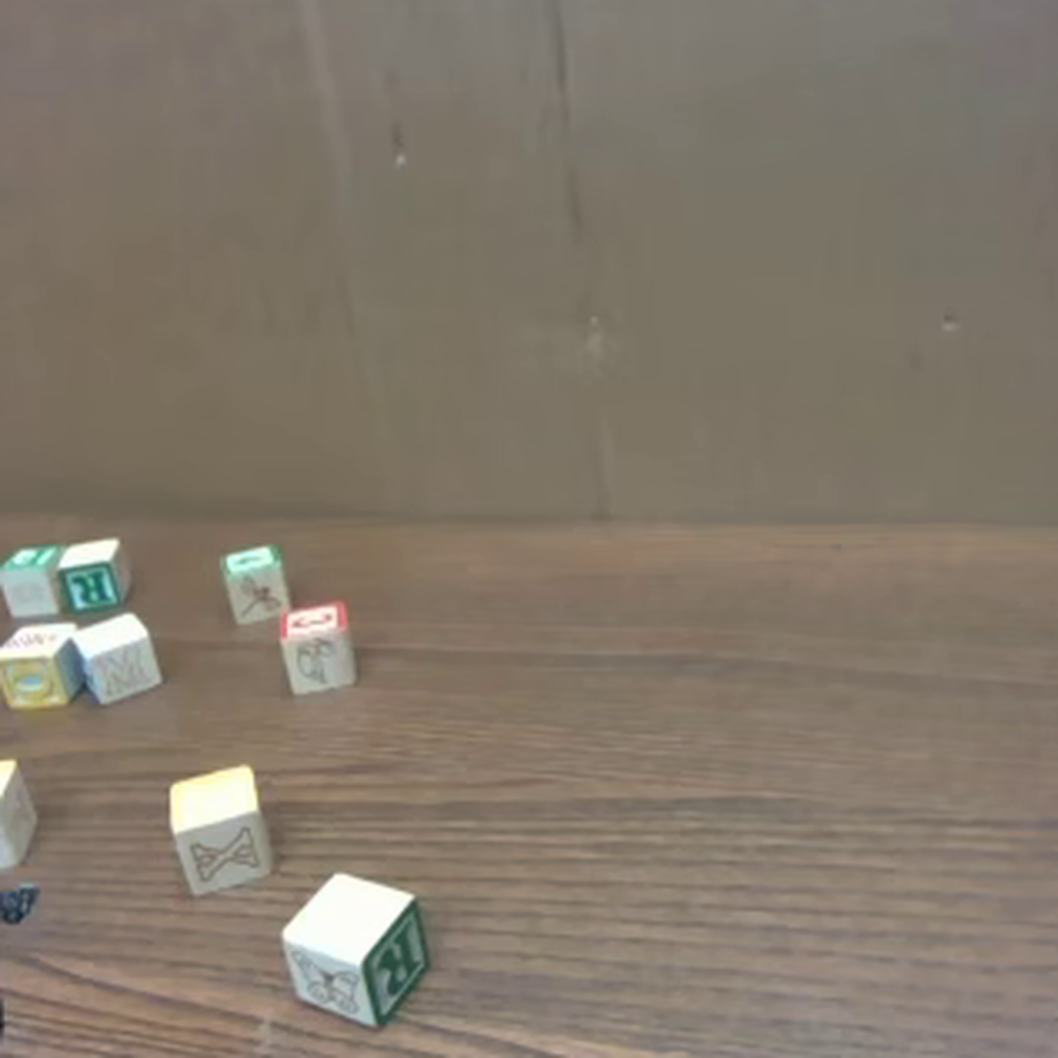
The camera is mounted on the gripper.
- Which half of the photo could be discarded by mistake without losing the pale wooden cube @ (355, 936), left or right?
= right
- If this image were displayed normally, would the pale wooden cube @ (355, 936) show up on the left or right half?
= left
